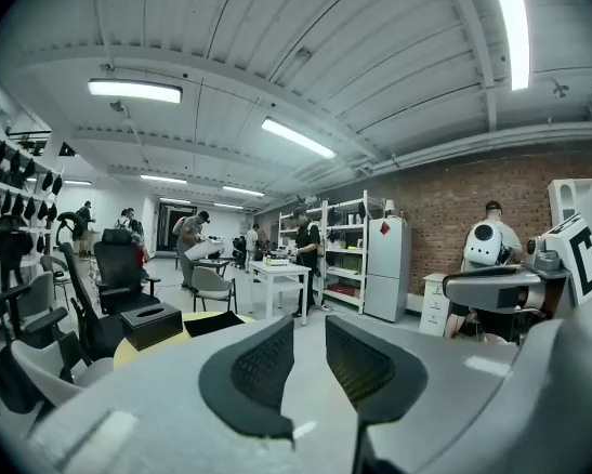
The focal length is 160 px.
Prompt: The surface at (429, 169) is how far from the surface at (370, 233)?
Response: 1.50 metres

Prompt: Compared with the surface at (281, 159), is the surface at (429, 169) closer to the camera? True or false?
Response: true

Prompt: How far from the camera would you say the surface at (247, 213) is?
Response: 5.94 metres

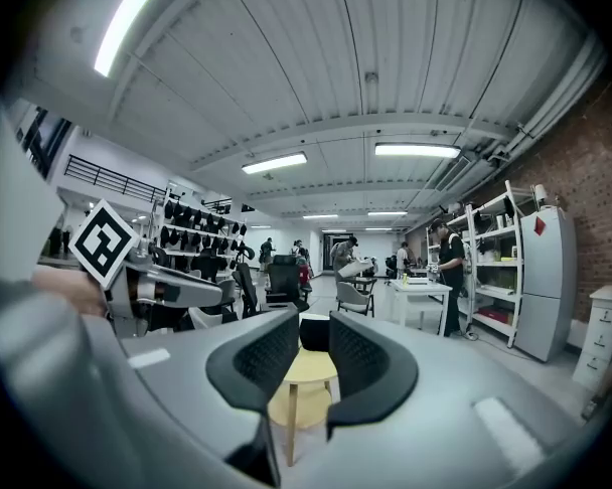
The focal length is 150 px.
Prompt: The surface at (413, 113) is how far from the surface at (414, 118)?
Response: 0.09 metres

Prompt: Compared with the surface at (414, 118), is the surface at (337, 140) closer to the camera? True or false?
Response: false

Prompt: How far from the camera would you say the surface at (236, 164) is?
Response: 2.78 metres

